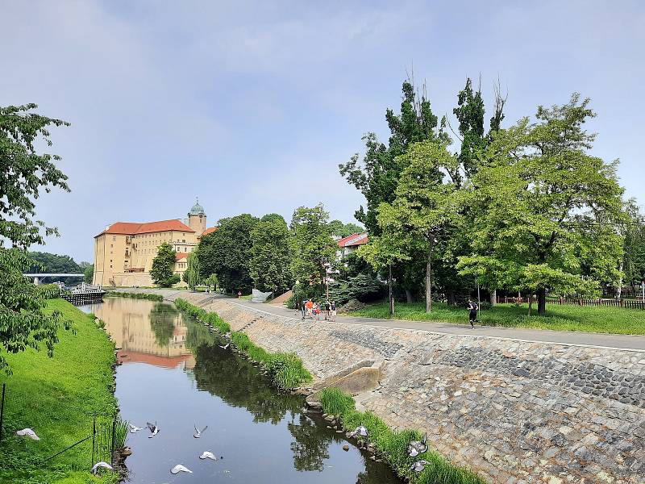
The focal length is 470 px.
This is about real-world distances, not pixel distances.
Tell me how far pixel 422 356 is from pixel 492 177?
39.5ft

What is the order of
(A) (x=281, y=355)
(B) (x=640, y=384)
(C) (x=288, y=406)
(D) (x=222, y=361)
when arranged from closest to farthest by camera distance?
1. (B) (x=640, y=384)
2. (C) (x=288, y=406)
3. (A) (x=281, y=355)
4. (D) (x=222, y=361)

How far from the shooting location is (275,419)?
798 inches

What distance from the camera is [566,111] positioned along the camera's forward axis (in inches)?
1038

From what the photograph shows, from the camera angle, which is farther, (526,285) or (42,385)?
(526,285)

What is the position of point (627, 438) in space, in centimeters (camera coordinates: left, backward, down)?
(-703, -1091, 452)

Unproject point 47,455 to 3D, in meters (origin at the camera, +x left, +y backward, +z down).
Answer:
(7.18, -12.36, 5.56)

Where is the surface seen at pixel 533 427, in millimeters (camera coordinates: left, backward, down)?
(-5706, -12820, 5008)

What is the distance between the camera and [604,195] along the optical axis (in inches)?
953

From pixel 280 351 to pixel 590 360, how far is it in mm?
20305

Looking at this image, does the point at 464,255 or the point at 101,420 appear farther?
the point at 464,255

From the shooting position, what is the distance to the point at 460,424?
14750 mm

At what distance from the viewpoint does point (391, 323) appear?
28.4 metres

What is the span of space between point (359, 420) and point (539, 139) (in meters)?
19.1

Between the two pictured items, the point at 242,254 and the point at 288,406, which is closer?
the point at 288,406

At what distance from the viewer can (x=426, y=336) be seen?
2194cm

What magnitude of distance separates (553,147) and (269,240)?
40.3 metres

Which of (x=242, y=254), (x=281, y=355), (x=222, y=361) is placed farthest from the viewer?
(x=242, y=254)

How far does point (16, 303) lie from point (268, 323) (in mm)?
29731

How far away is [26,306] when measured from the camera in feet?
31.5

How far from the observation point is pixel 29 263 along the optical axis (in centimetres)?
988

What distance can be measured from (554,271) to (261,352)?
18.4m

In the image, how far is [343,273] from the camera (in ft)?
139
